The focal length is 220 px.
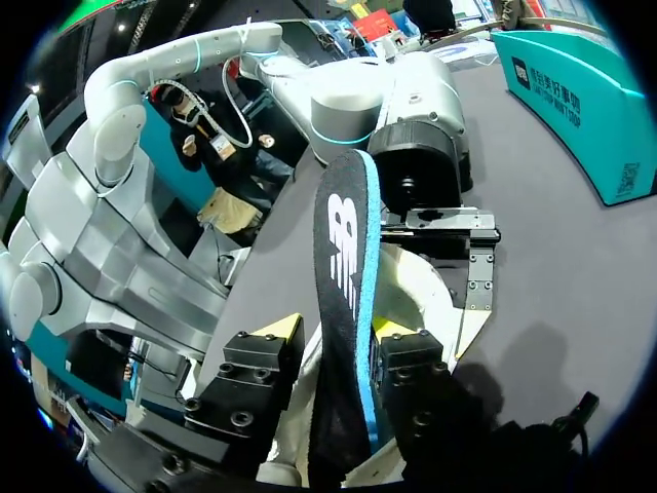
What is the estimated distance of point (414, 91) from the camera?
18.8 centimetres

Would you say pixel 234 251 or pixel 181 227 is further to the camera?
pixel 234 251

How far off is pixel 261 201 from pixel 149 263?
1002 mm

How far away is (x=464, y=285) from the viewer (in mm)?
171

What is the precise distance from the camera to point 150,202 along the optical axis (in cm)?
46.2

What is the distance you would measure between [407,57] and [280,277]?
39.5 cm

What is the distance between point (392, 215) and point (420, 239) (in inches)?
1.38

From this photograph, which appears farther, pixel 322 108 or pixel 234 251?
pixel 234 251

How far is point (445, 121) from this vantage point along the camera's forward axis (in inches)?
6.70

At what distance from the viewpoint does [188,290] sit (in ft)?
1.93

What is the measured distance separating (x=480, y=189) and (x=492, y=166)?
47mm

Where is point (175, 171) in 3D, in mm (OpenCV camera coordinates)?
(-1622, -672, 1728)

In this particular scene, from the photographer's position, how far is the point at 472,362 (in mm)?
126

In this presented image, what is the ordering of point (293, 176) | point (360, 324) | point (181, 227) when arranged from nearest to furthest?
point (360, 324) → point (293, 176) → point (181, 227)

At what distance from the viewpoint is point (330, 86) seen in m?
0.23

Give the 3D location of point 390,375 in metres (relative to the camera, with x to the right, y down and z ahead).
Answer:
(0.021, 0.051, 0.067)

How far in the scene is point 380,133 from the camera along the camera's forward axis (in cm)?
13.9

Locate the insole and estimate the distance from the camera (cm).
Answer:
[345, 267], 9.3 cm
